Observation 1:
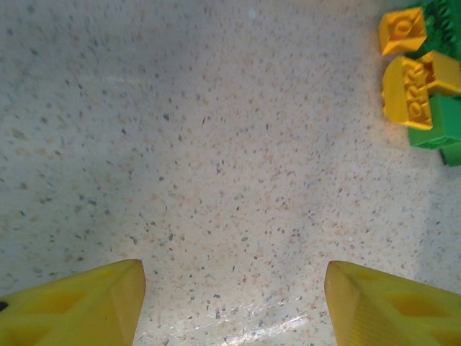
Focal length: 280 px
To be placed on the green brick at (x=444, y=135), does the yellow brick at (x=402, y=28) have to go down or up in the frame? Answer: down
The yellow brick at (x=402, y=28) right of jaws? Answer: yes
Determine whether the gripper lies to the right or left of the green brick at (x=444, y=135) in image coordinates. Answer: left
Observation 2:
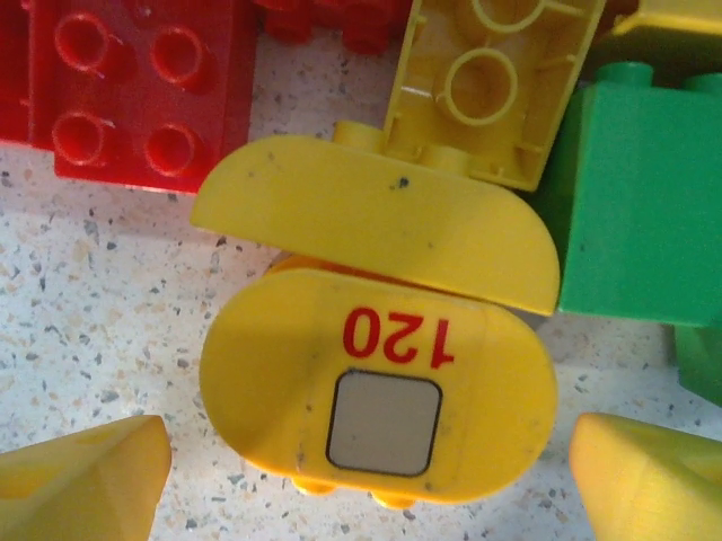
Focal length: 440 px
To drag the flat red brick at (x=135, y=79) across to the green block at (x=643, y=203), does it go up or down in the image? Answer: down
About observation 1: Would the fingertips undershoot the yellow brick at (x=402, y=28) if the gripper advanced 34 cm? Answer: no
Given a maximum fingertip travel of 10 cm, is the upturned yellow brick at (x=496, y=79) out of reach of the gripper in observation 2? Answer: no
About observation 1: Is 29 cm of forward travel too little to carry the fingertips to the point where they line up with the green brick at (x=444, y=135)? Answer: no
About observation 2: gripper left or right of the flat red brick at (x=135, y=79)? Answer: right
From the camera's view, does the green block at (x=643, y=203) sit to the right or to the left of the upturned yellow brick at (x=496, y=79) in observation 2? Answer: right
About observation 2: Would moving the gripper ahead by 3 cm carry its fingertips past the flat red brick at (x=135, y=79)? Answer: yes
